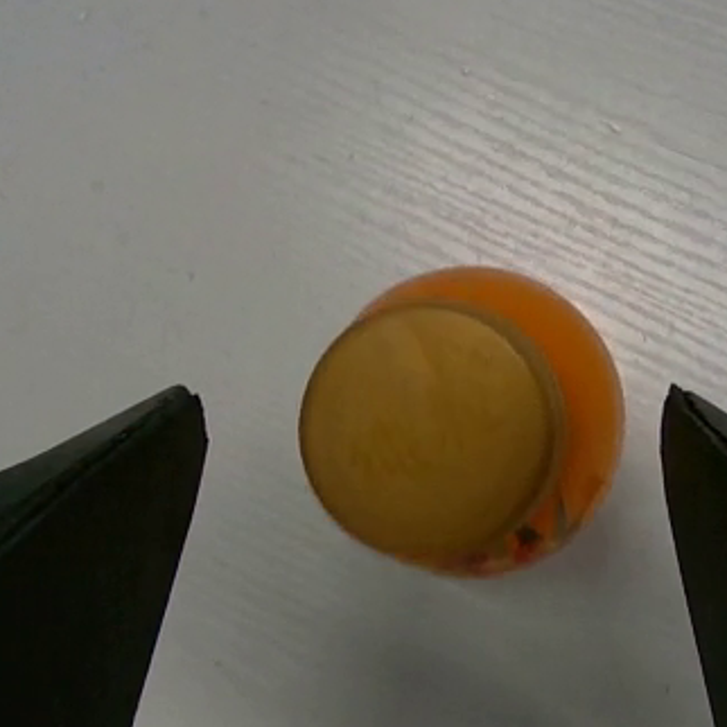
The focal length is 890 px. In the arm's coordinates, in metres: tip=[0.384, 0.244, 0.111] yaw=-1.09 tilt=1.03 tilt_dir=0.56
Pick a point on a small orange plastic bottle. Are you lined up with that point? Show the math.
Small orange plastic bottle: at (463, 418)
Going straight down, the gripper lands at: (430, 411)
Error right in the picture ~ 0.008 m
Error up in the picture ~ -0.001 m
Picture right, in the arm's axes = (cos(yaw), sin(yaw)) = (cos(-1.09), sin(-1.09)) = (0.462, -0.887)
Picture up, in the arm's axes = (-sin(yaw), cos(yaw)) = (0.887, 0.462)
Move = error right * picture right + error up * picture up = 0.008 * (0.462, -0.887) + (-0.001) * (0.887, 0.462) = (0.003, -0.008) m
New position = tip + move = (0.384, 0.244) + (0.003, -0.008) = (0.387, 0.236) m
Length of the move = sqrt(0.003**2 + (-0.008)**2) = 0.009 m
Lined up (within 0.02 m)? 0.009 < 0.02, so yes
